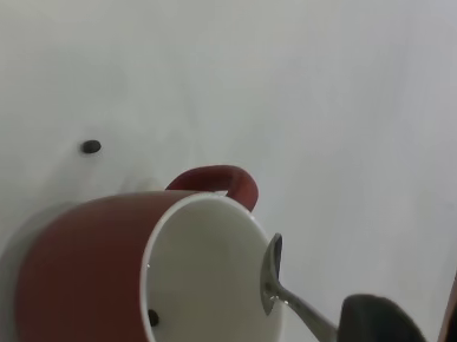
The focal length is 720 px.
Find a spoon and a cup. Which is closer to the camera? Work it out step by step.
Spoon: pixel (268, 285), depth ≈ 28.9 cm
Cup: pixel (139, 315), depth ≈ 24.6 cm
Comparison: 24.6 < 28.9
Closer: cup
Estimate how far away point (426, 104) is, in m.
0.582
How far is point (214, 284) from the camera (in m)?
0.310
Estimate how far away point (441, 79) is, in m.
0.606
